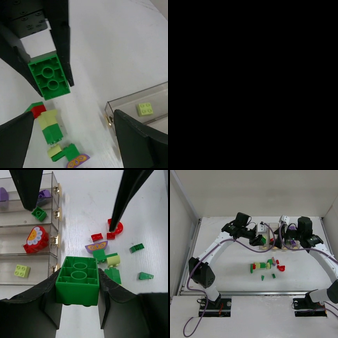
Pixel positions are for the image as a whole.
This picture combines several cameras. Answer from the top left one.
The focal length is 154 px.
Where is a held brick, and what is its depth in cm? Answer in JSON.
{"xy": [49, 76], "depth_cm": 16.9}
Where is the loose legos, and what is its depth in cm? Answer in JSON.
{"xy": [49, 128], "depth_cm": 37.4}
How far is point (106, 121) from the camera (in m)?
0.42
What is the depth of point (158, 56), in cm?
50.0
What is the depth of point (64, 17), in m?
0.13
